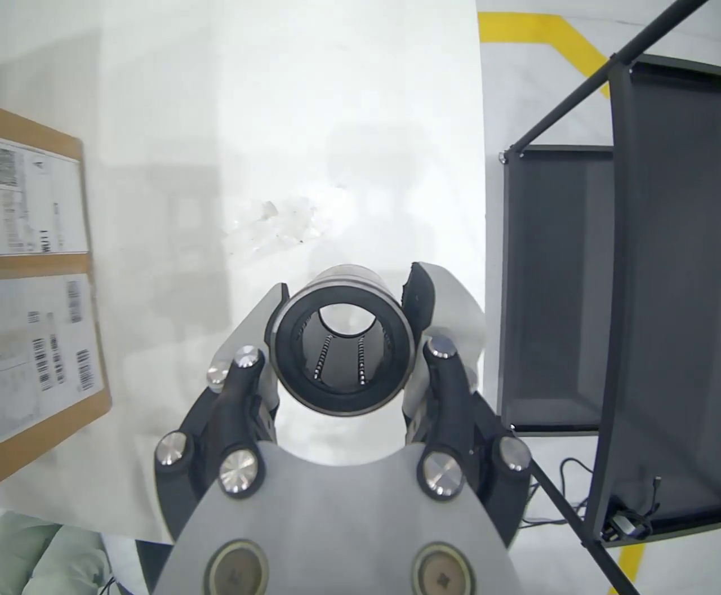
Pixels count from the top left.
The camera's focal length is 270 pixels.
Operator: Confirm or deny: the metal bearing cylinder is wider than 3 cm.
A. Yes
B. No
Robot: A. Yes
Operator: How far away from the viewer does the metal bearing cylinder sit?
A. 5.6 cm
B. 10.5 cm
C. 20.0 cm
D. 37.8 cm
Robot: B. 10.5 cm
